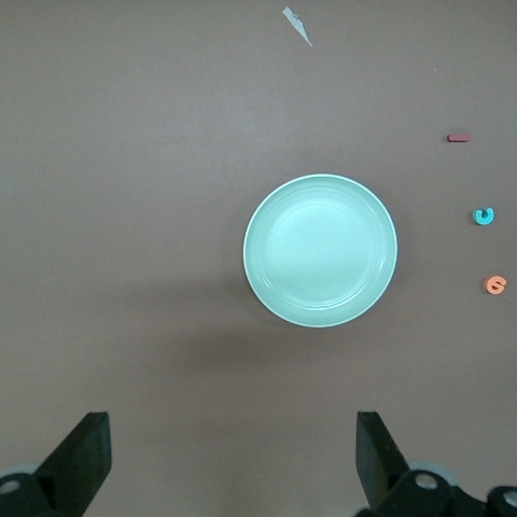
Along the tool's pointing axis, how far past the tip is the green plate @ 320,248?
=> 0.394 meters
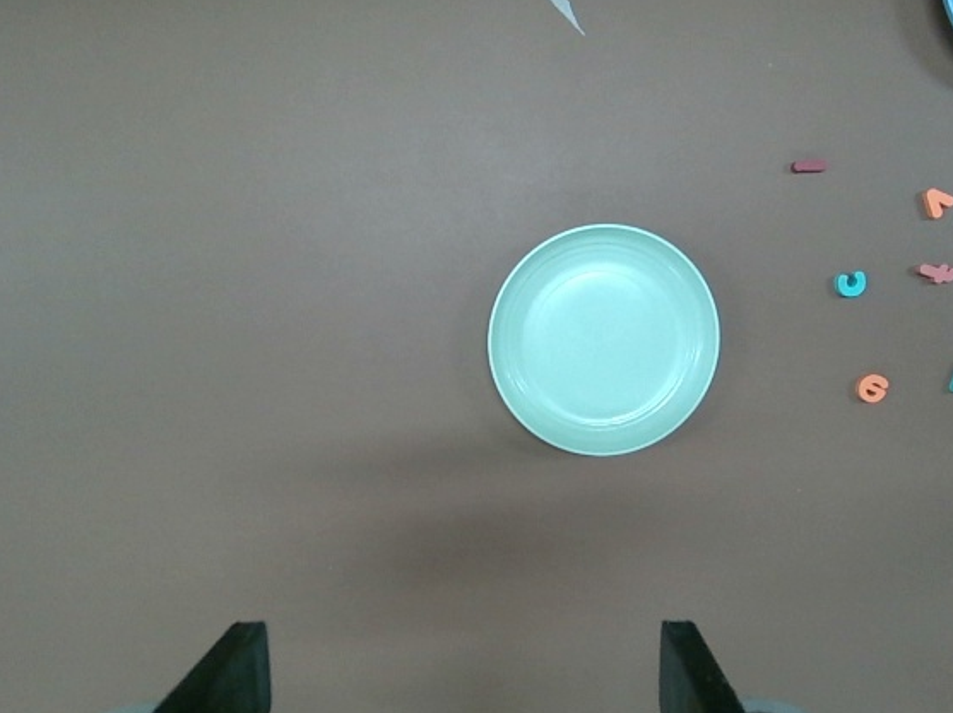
Along the tool's pointing axis, how far past the tip is the green plate @ 603,330?
=> 0.427 meters
